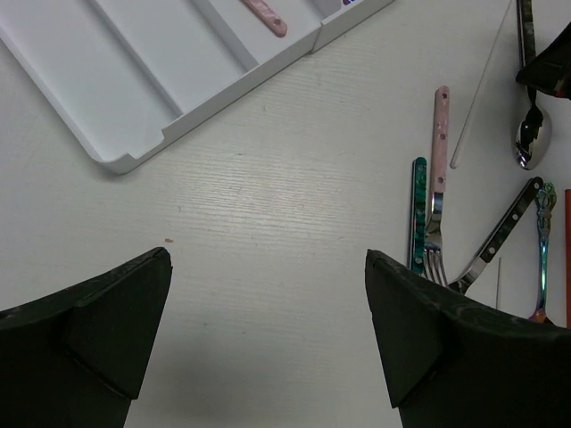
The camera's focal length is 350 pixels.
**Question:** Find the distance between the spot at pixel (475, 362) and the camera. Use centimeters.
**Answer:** Maybe 6.5 centimeters.

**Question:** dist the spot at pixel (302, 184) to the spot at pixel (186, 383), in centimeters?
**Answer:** Somewhere around 20.3 centimeters.

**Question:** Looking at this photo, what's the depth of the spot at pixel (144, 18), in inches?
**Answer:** Roughly 12.9 inches from the viewpoint.

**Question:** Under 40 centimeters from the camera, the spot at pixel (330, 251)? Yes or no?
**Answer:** yes

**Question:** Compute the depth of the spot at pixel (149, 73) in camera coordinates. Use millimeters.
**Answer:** Roughly 318 millimeters.

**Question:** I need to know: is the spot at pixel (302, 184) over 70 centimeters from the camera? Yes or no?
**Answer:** no

